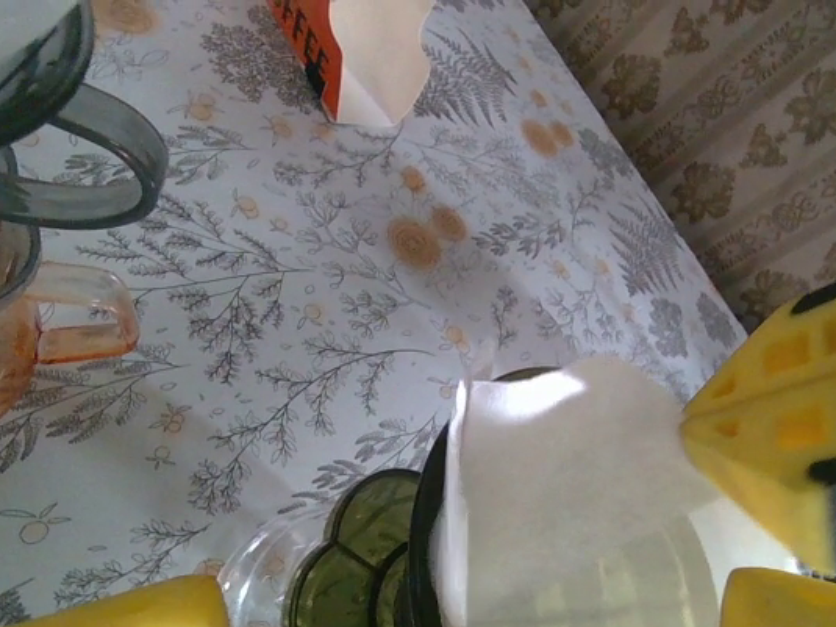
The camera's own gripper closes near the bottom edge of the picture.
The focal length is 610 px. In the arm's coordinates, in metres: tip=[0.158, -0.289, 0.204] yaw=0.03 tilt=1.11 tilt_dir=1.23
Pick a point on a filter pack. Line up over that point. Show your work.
Filter pack: pixel (350, 55)
Going straight down, the gripper lands at: (419, 614)
Error right in the image ≈ 0.009 m, after correcting for the viewing angle (in raw pixels, the point is left of the landing spot)
Error up in the image ≈ 0.329 m
Image right, in the arm's axes = (cos(yaw), sin(yaw)) = (cos(0.03), sin(0.03)) = (1.000, 0.030)
Image up, in the arm's axes = (-sin(yaw), cos(yaw)) = (-0.030, 1.000)
Move = error right * image right + error up * image up = 0.009 * (1.000, 0.030) + 0.329 * (-0.030, 1.000) = (-0.001, 0.329) m
Goal = tip + move = (0.158, -0.289) + (-0.001, 0.329) = (0.157, 0.040) m
Length of the move = sqrt((-0.001)^2 + 0.329^2) = 0.329 m
Already lined up (within 0.02 m)? 0.329 >= 0.02, so no
